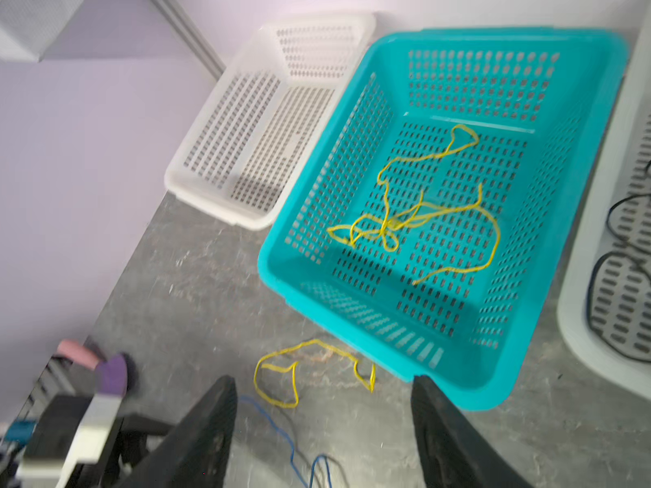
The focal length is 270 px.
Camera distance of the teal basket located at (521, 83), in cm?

32.2 cm, roughly.

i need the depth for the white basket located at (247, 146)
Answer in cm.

I'd estimate 54.7 cm.

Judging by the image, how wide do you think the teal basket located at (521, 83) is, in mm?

259 mm, roughly.

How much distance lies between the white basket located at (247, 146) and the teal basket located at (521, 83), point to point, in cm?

I'd say 44.5 cm.

